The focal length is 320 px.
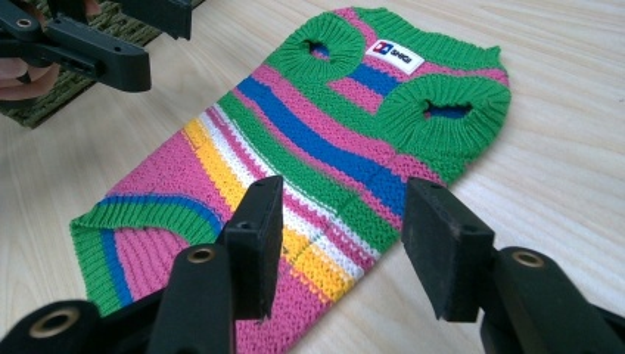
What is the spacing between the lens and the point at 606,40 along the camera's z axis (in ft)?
0.566

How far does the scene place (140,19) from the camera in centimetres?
18.9

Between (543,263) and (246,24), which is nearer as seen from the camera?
(543,263)

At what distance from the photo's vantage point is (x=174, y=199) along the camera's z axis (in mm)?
199

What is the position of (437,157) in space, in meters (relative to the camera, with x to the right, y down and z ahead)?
(0.061, -0.010, 0.154)

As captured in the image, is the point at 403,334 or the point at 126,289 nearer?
the point at 403,334

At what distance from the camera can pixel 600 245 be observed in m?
0.129

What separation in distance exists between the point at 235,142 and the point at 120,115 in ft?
0.467

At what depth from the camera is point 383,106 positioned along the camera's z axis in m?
0.186

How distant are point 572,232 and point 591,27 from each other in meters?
0.126

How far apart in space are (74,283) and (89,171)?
0.092m

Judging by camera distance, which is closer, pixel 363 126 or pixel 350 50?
pixel 363 126

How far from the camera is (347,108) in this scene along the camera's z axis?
196mm

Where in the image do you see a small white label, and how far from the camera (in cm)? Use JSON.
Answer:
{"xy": [394, 53], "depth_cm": 19.7}

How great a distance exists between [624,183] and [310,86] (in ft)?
0.545

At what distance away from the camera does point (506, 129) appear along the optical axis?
0.165 m

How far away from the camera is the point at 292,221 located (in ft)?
0.541

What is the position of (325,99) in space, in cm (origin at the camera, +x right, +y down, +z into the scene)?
(0.9, -5.0, 20.3)
